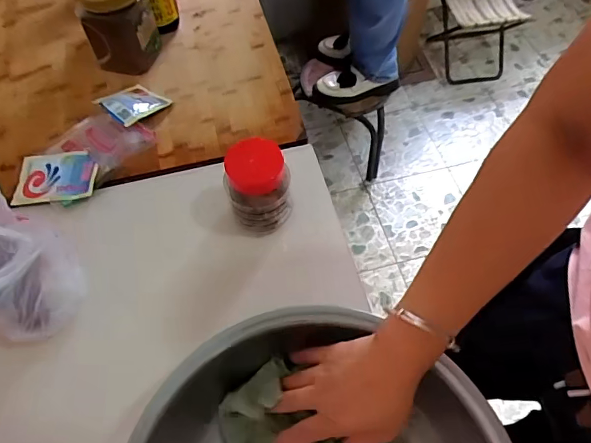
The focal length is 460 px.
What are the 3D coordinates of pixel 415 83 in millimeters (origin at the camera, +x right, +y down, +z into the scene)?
(483, -552, 1830)

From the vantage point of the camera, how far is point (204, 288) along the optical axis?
0.586 metres

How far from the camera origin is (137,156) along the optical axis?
684 millimetres

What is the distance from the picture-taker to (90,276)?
58.9 centimetres

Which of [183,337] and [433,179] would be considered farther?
[433,179]

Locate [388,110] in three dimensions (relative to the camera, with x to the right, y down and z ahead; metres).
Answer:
(0.353, -0.424, 1.743)

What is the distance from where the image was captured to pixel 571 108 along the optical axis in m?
0.278

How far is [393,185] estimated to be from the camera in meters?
1.592

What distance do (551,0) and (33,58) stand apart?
215.3 centimetres

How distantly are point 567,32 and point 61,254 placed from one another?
2210mm

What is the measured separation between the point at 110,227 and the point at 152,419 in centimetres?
31.2

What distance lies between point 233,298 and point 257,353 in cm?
10.9

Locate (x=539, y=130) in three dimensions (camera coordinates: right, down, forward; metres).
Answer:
(0.157, -0.059, 0.295)

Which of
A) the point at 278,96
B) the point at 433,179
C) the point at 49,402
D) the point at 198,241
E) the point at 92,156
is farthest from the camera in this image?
the point at 433,179

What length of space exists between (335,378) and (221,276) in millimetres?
248

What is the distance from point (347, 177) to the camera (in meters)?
1.604

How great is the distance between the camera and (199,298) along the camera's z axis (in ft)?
1.904

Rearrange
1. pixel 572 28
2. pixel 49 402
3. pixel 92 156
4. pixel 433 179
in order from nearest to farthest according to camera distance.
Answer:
pixel 49 402 → pixel 92 156 → pixel 433 179 → pixel 572 28

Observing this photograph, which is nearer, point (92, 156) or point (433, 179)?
point (92, 156)

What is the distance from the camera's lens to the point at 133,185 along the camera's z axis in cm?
66.8

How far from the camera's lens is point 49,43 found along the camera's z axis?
0.846 metres

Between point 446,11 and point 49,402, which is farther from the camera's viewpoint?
point 446,11

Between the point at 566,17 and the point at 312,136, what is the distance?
132.6cm
